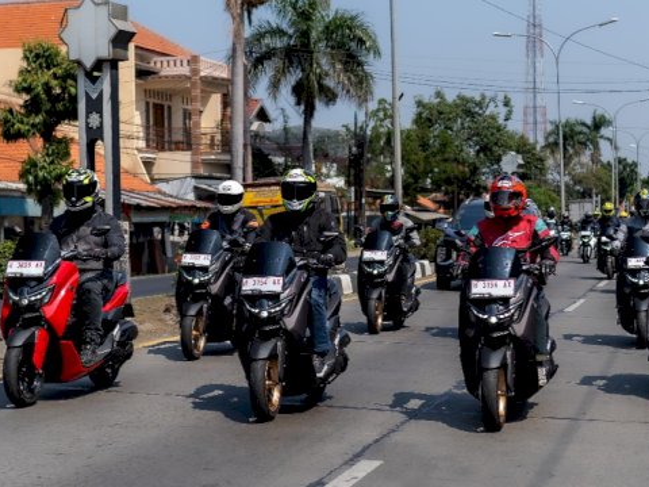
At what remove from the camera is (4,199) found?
116 feet

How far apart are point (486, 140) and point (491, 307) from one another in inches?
2337

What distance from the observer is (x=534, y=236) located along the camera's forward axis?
910cm

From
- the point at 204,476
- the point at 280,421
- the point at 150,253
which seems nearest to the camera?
the point at 204,476

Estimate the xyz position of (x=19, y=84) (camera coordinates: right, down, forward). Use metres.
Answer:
(-7.79, -4.06, 29.47)

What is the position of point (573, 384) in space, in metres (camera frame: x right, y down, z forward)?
(2.30, 1.30, 10.46)

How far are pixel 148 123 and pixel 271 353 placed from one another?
140ft

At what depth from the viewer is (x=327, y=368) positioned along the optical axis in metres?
8.83

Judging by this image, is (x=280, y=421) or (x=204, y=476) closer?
(x=204, y=476)

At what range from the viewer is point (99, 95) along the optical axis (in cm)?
1589

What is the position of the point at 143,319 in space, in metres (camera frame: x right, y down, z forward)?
(-2.52, 1.07, 16.04)

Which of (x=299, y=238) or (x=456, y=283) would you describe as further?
(x=456, y=283)

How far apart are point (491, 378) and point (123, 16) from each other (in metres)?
10.3

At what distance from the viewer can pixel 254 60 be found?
4400 centimetres

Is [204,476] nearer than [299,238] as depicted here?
Yes

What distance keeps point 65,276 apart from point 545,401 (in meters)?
4.07

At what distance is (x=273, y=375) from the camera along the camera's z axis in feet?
27.6

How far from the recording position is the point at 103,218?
1005 centimetres

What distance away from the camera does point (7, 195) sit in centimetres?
3565

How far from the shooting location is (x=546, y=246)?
866cm

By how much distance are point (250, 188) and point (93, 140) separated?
16.8 meters

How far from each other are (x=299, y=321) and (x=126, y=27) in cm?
880

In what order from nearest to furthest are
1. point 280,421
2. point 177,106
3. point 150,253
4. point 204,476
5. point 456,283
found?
point 204,476, point 280,421, point 456,283, point 150,253, point 177,106
